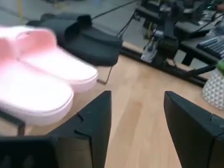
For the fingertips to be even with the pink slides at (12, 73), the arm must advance 0.14 m.
